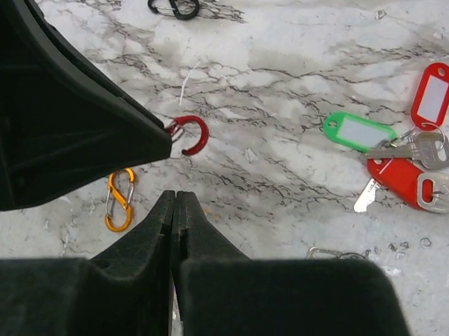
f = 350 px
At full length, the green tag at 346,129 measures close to 3.8 cm.
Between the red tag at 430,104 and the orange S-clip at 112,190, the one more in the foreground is the red tag.
